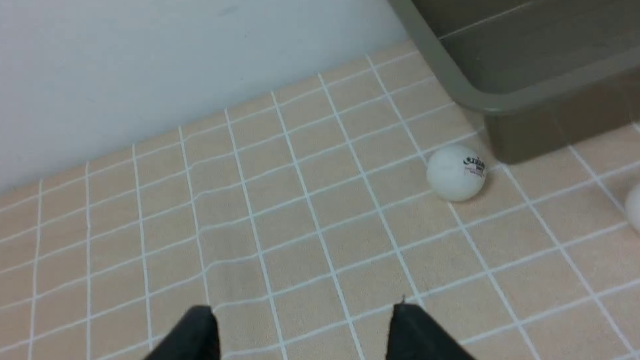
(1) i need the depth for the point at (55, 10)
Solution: around 47.3 cm
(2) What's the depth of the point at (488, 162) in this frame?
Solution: around 44.9 cm
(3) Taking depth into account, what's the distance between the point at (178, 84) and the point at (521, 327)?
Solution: around 36.1 cm
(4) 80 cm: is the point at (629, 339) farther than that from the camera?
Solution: no
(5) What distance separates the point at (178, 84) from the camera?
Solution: around 54.9 cm
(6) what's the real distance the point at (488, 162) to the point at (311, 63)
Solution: around 20.4 cm
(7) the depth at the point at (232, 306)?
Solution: around 41.4 cm
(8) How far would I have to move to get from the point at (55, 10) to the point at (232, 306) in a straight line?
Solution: around 27.7 cm
